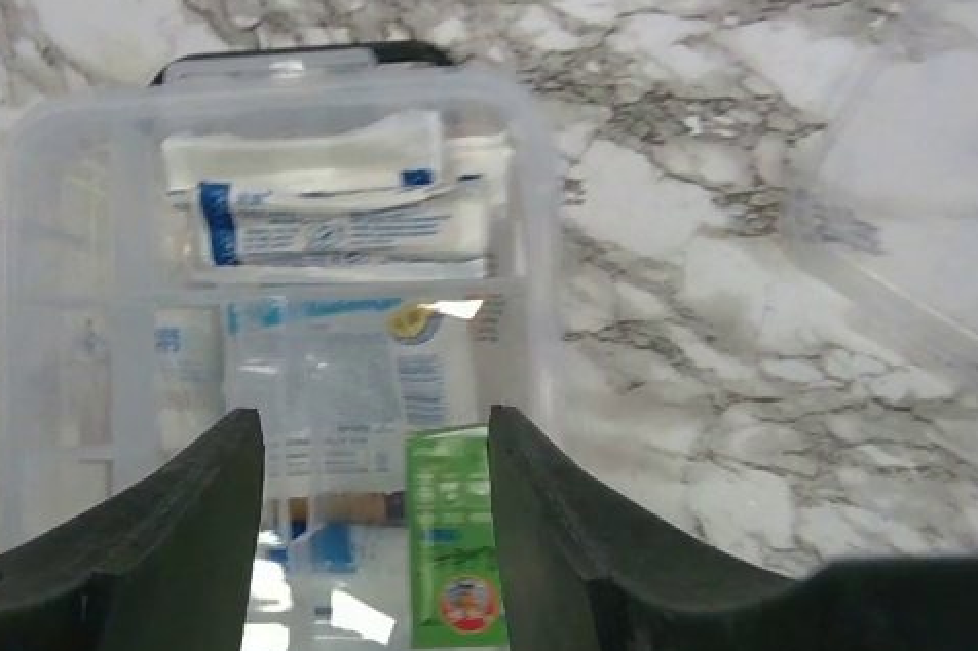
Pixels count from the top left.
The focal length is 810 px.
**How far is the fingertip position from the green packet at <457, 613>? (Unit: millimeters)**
The green packet at <457, 613> is 90 millimeters away.

